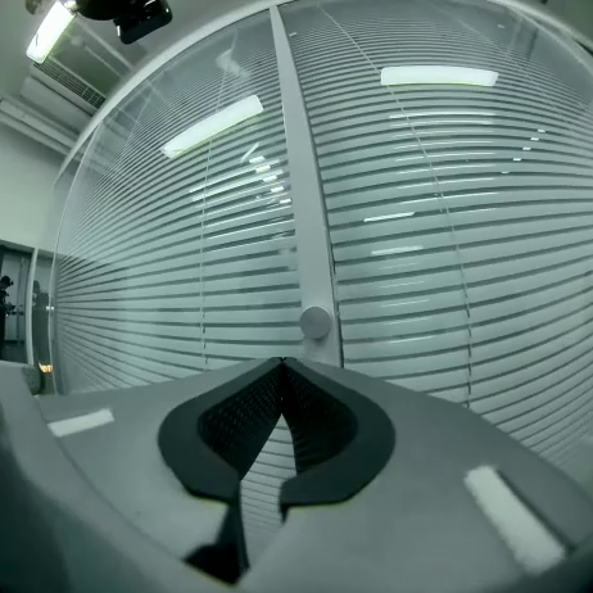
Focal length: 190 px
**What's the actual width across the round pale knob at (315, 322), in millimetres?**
about 30mm

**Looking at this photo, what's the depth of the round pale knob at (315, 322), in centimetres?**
about 17.6cm

